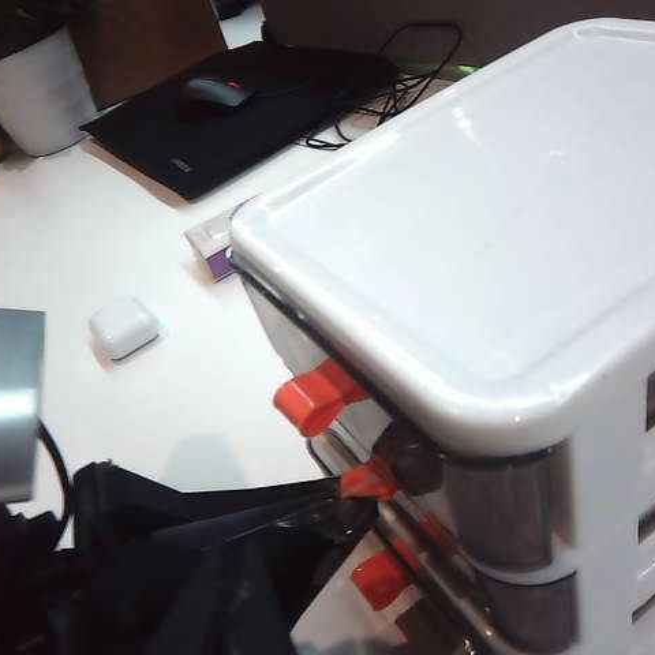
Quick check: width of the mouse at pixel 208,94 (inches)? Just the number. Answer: 1.7
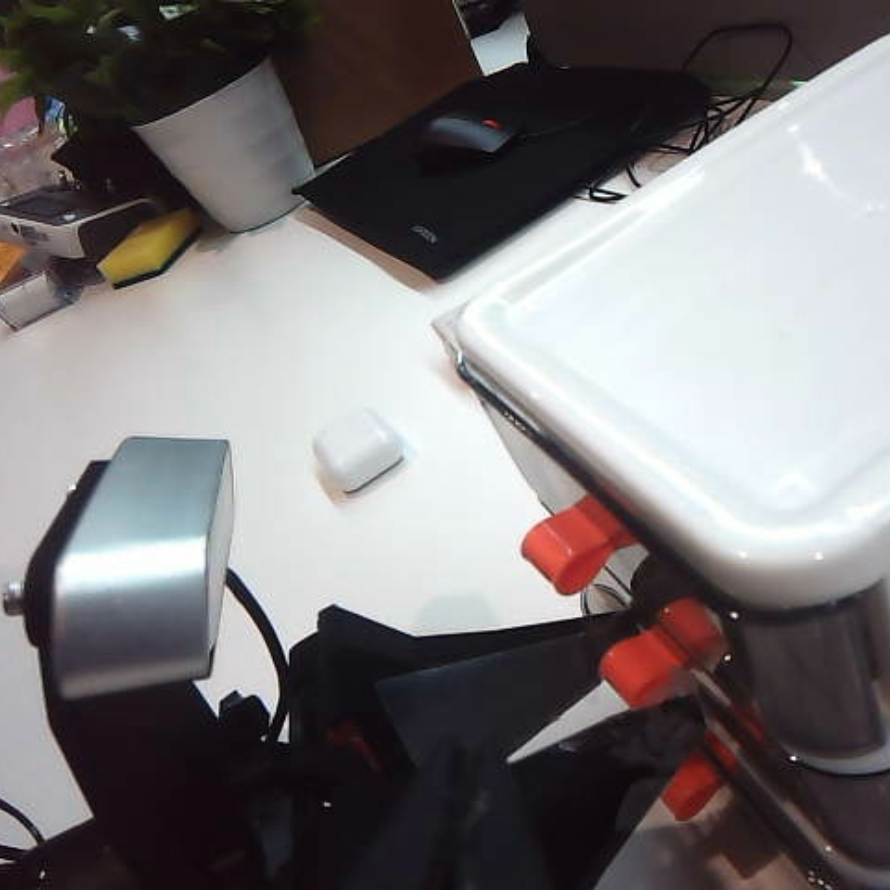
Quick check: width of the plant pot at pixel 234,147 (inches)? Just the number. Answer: 5.2
